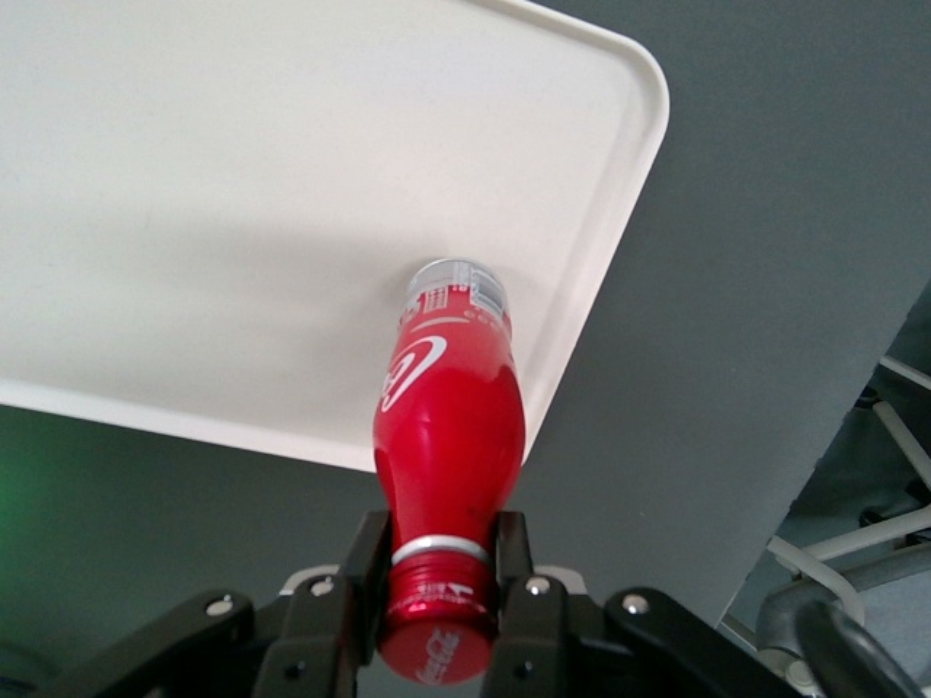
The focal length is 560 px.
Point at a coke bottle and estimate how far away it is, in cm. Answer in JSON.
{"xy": [447, 422], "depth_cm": 15.2}
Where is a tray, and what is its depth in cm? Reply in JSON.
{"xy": [220, 218], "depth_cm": 27.5}
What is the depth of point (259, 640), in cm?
9.4
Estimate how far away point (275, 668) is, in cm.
8.0
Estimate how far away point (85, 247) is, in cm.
27.7
